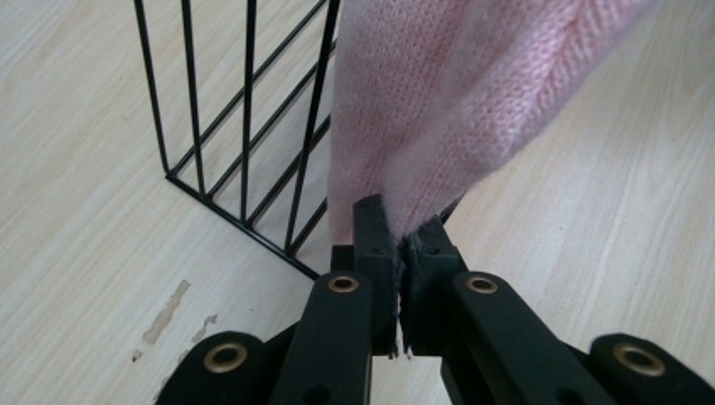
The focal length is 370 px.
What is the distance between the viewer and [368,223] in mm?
95

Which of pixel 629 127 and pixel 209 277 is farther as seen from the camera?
pixel 629 127

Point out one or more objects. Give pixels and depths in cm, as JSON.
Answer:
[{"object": "pink knitted cloth", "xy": [439, 102], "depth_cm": 8.4}, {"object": "bare table", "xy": [86, 210], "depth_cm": 23.1}]

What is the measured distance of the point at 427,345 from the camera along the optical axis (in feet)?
0.274

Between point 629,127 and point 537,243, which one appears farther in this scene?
point 629,127

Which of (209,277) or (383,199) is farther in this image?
(209,277)

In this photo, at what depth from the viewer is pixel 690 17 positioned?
272 mm

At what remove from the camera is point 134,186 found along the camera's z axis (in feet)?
0.772

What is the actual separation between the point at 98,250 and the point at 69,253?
1.7 centimetres

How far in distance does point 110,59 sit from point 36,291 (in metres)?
0.167

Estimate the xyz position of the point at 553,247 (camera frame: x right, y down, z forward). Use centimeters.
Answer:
(11.9, 2.7, 22.1)

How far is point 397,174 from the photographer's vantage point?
97 millimetres

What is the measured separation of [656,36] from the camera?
268mm

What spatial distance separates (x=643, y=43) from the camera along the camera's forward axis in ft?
0.873

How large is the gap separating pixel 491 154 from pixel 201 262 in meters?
0.195

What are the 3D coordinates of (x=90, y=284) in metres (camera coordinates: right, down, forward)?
(-0.159, 0.048, 0.216)

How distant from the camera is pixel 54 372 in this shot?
7.93 inches

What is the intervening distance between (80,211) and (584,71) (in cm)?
27.4
